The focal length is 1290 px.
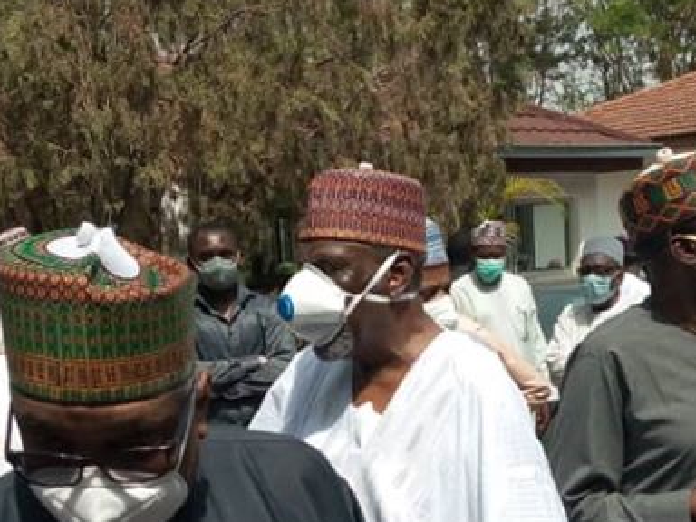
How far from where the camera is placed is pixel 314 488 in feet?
5.41

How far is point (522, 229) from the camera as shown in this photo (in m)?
19.2

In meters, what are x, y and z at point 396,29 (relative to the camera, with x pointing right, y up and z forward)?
(0.34, 1.57, 8.97)

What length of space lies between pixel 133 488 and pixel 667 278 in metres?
1.80

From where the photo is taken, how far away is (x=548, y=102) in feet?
119

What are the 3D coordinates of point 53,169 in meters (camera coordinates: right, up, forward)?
(-1.78, 0.55, 8.26)

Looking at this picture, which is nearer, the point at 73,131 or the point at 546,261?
the point at 73,131

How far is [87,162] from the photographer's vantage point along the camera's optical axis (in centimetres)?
816

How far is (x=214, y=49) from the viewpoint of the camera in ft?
27.9

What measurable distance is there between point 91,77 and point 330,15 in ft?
5.28

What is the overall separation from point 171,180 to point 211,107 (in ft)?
1.80

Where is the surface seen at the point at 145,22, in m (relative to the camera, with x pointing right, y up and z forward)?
(-1.23, 1.46, 8.36)

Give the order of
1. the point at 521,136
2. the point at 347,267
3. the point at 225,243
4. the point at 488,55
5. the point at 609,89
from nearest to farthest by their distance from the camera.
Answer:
1. the point at 347,267
2. the point at 225,243
3. the point at 488,55
4. the point at 521,136
5. the point at 609,89

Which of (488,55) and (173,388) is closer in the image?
(173,388)

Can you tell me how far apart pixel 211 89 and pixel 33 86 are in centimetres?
106

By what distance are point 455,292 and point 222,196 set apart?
1.72 meters

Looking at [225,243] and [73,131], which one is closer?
[225,243]

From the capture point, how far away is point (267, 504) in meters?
1.61

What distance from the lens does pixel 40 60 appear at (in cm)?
808

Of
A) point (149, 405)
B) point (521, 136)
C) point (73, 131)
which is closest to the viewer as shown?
point (149, 405)

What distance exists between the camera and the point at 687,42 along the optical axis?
3368cm

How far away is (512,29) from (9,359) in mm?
8653

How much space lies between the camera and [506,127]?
1024 cm
